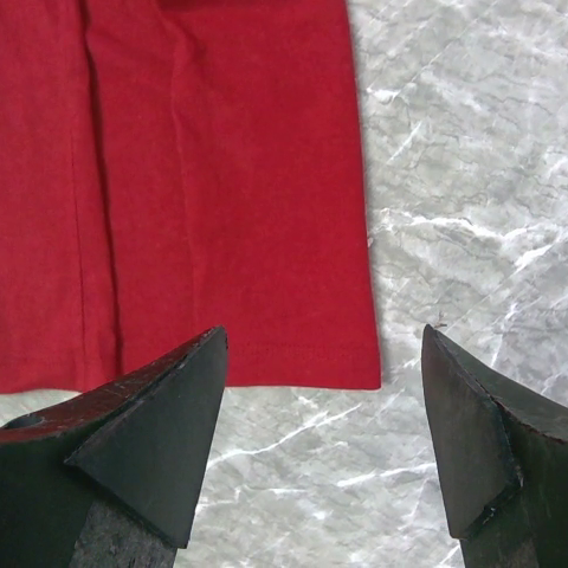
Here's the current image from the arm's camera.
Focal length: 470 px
Would moving the gripper 0.2 metres in its pointing direction leave it still before the cloth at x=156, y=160? Return a boolean. -> false
Tell me if the cloth is further right than the fingers. Return a boolean. -> false
